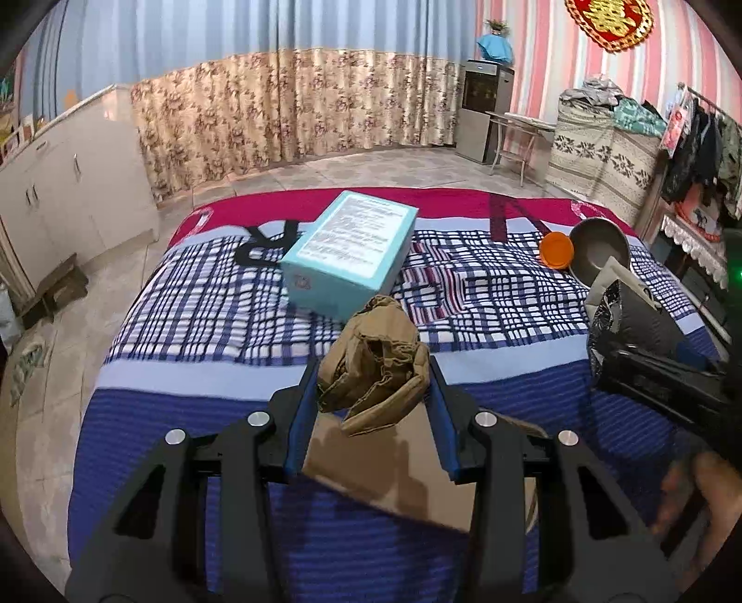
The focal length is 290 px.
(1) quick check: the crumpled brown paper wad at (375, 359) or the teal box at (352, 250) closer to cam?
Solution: crumpled brown paper wad
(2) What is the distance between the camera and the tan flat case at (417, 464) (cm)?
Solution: 13.8
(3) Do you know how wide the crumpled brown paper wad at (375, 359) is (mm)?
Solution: 45
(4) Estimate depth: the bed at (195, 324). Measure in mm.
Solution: 192
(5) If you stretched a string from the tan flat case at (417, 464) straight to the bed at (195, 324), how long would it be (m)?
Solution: 0.185
